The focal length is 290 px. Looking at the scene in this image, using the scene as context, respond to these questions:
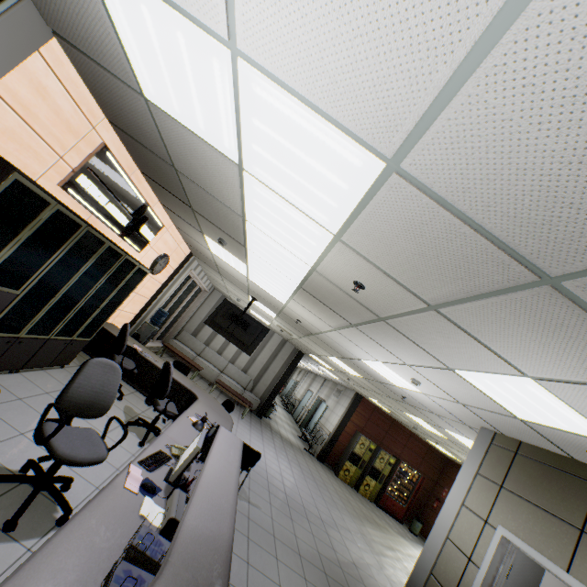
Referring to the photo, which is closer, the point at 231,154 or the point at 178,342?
the point at 231,154

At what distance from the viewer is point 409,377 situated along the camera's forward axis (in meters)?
5.01

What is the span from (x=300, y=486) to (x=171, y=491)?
6320mm

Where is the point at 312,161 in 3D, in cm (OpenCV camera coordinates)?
(12, -83, 184)

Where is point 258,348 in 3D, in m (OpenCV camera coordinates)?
(-1.56, 2.45, 12.95)

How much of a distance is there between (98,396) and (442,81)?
3602mm

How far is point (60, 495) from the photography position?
2.57 m

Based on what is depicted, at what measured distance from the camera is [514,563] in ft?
11.6

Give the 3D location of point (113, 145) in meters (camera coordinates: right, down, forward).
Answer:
(-2.31, -1.90, 3.77)

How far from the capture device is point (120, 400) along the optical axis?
17.6 feet

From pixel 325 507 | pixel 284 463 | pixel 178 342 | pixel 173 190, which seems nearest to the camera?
pixel 173 190

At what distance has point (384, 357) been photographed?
4.88 m

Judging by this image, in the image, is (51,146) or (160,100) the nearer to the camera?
(160,100)

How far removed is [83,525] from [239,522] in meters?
3.39

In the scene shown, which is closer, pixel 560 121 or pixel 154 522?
pixel 560 121

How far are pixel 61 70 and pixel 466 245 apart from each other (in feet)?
12.4

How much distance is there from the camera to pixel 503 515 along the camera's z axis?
147 inches

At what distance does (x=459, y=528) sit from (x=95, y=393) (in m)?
5.01

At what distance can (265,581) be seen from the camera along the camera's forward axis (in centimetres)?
357

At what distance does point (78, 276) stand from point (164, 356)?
8020 millimetres

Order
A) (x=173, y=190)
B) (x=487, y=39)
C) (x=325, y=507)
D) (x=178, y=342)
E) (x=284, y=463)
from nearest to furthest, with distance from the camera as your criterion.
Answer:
1. (x=487, y=39)
2. (x=173, y=190)
3. (x=325, y=507)
4. (x=284, y=463)
5. (x=178, y=342)

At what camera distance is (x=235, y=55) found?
60.2 inches

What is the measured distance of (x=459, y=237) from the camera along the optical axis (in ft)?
5.31
